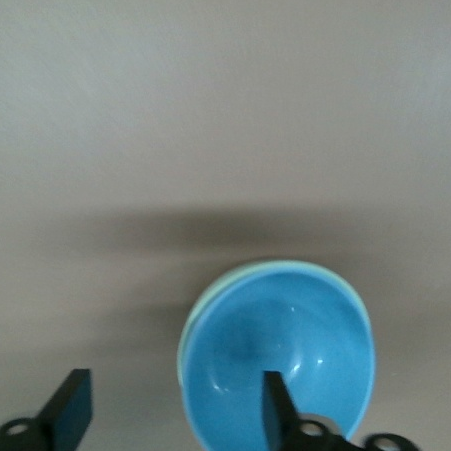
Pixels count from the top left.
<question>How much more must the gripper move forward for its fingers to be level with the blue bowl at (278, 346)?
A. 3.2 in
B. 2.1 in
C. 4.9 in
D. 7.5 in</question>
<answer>C</answer>
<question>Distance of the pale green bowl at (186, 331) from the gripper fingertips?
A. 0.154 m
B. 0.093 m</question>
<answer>B</answer>
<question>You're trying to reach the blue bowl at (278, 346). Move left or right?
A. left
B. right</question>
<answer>B</answer>
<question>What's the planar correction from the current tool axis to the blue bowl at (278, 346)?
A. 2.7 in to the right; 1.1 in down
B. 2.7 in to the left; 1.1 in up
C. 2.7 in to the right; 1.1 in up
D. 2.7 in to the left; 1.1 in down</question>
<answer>A</answer>
